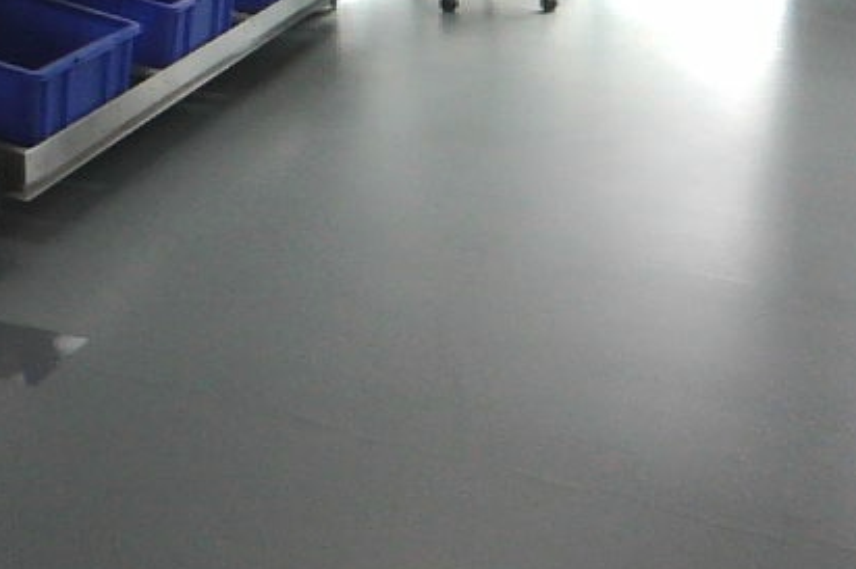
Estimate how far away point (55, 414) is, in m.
1.578
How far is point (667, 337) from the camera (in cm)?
176.0
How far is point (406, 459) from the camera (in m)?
1.479
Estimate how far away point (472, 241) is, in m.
2.062
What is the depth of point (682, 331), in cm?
176.6
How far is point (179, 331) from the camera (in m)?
1.761
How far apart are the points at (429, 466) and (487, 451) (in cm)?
8.7
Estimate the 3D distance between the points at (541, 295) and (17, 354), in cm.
89.8
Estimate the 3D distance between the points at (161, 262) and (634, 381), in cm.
97.4
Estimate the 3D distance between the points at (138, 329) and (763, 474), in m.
1.068
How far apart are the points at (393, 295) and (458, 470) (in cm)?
48.9
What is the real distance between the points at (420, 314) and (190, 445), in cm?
49.4
